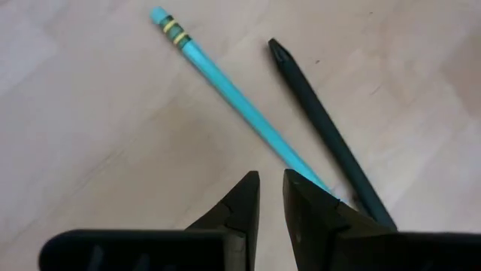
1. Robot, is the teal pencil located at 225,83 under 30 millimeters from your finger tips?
no
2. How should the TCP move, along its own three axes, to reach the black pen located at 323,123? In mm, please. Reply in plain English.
It's 34 millimeters right, 17 millimeters up and 31 millimeters forward.
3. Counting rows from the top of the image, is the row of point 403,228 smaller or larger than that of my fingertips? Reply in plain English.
The row number is larger for point 403,228.
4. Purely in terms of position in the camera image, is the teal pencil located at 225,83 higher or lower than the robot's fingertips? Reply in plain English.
In the camera image, the teal pencil located at 225,83 appears higher than the robot's fingertips.
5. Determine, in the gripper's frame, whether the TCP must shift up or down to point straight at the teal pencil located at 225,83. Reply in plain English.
In gripper coordinates, pointing straight at the teal pencil located at 225,83 requires the gripper to move up.
